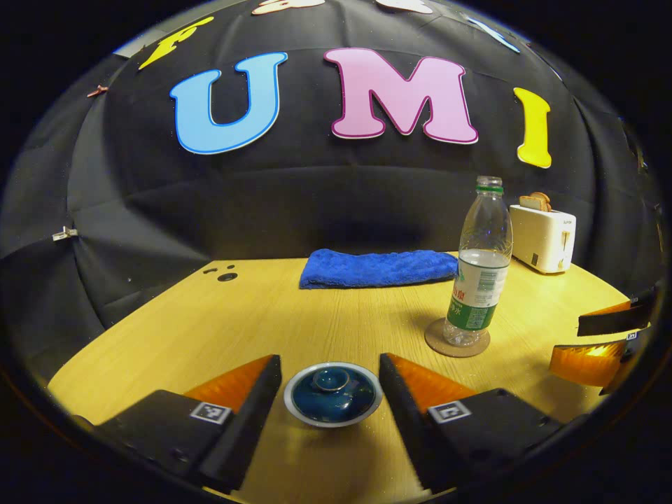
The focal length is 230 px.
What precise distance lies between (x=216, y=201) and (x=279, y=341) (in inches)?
18.37

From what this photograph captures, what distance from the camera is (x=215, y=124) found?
42.4cm

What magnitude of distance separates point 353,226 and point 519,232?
48.2cm

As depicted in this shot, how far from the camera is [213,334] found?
0.30 metres

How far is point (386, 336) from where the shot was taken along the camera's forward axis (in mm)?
288

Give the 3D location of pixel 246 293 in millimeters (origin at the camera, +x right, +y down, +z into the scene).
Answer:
(-198, 104, 466)

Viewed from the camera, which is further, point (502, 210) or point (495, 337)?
point (495, 337)

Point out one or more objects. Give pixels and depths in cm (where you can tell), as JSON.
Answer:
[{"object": "round brown coaster", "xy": [437, 341], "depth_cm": 25.3}, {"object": "folded blue towel", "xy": [377, 268], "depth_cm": 51.7}, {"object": "clear water bottle", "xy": [481, 269]}, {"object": "wooden bench", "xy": [296, 322], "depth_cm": 34.5}, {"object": "dark blue teacup lid", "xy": [333, 393]}]

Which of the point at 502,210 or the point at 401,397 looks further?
the point at 502,210

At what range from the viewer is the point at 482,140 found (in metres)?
0.42

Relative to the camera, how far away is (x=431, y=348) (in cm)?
24.5

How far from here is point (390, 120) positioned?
1.398ft

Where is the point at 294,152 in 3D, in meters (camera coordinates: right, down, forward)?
(-0.096, -0.267, 0.481)

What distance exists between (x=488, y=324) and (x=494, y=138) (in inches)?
21.16

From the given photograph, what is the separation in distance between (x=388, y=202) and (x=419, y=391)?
51.0cm

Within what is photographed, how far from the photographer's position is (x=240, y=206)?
1.832 feet

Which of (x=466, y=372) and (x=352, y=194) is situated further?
(x=352, y=194)

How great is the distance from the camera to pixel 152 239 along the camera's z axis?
1.910ft
